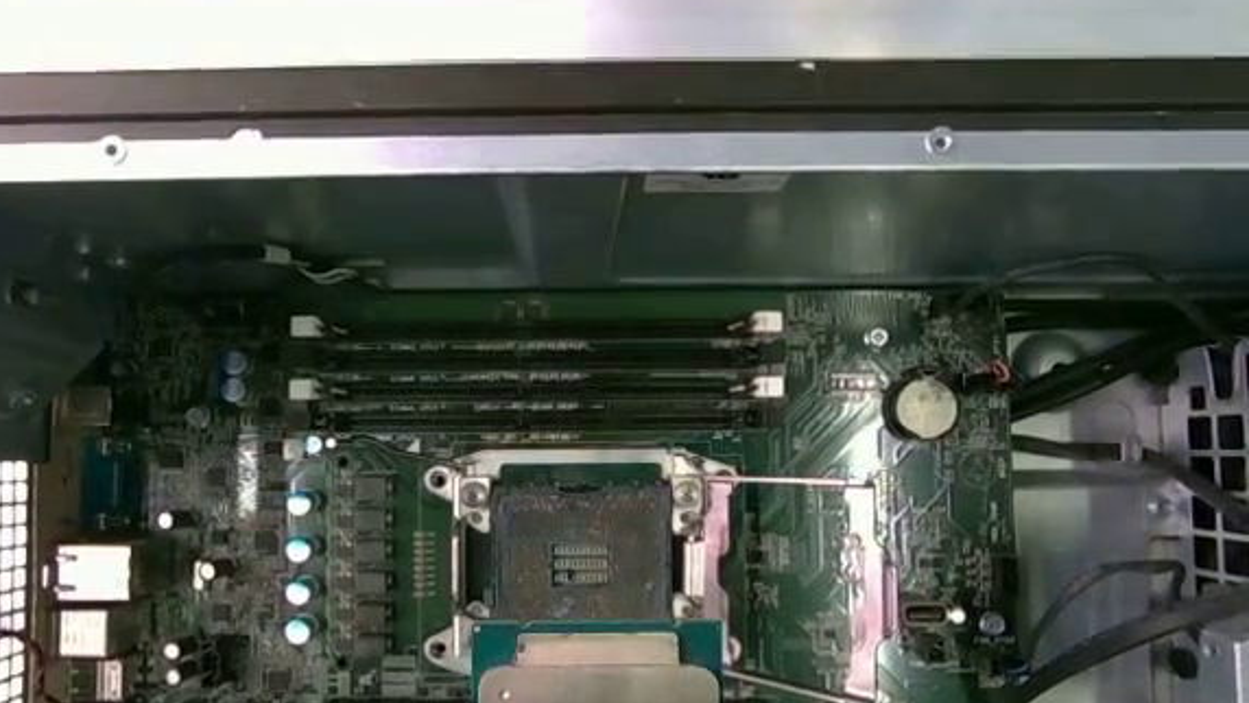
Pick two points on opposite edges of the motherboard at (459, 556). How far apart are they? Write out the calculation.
Physical span ≈ 29.8 cm
Endpoints: (62, 550), (1012, 566)
Apparent span = √((1012 − 62)² + (566 − 550)²) = 950 px
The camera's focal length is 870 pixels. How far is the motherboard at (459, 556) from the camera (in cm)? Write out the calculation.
Distance = focal length × physical span / apparent span = 870 × 29.8 / 950 = 27.3 cm
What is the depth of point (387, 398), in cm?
28.8
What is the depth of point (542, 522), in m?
0.283
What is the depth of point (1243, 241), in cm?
21.4
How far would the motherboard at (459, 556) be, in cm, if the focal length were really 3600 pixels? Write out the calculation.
Distance = focal length × physical span / apparent span = 3600 × 29.8 / 950 = 112.9 cm
